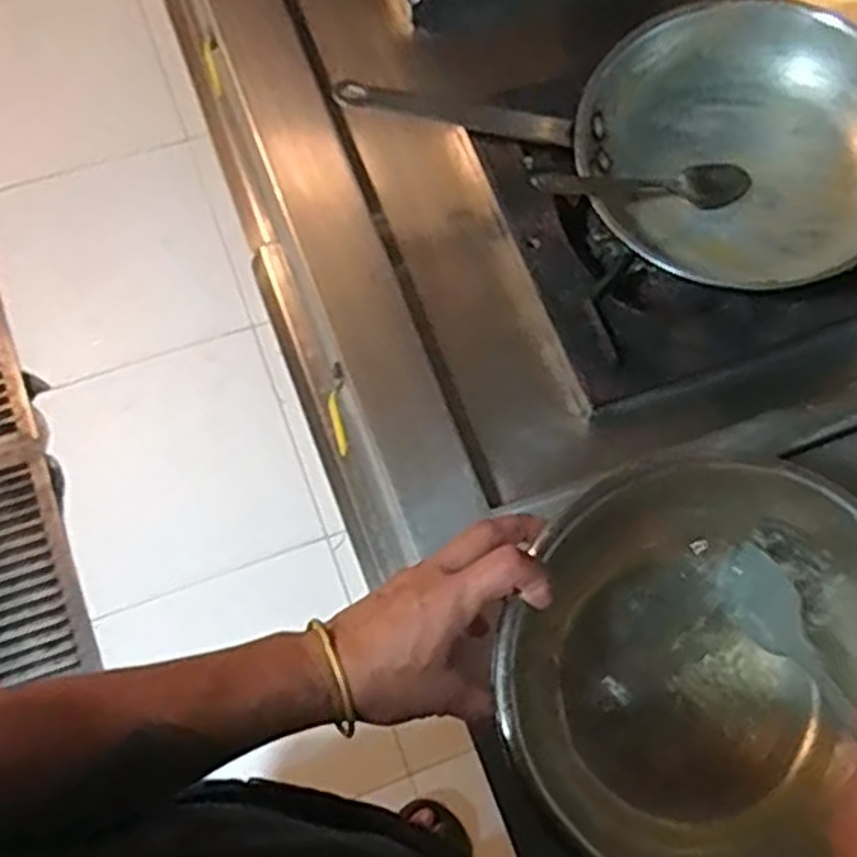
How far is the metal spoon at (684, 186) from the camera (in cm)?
69.1
